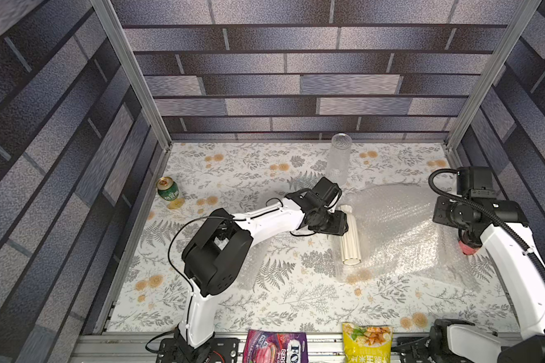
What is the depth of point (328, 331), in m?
0.79
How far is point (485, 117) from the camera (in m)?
1.06
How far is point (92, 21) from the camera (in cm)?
82.8
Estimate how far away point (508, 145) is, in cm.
94.6
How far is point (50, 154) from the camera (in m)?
0.67
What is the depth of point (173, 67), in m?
1.01
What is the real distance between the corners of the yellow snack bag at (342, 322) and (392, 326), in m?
0.13
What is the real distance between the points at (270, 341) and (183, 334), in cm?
22.5
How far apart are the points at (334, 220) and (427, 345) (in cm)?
38.3
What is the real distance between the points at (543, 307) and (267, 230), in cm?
44.3
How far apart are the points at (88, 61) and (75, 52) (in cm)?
4.6
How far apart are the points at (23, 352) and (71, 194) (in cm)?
34.2
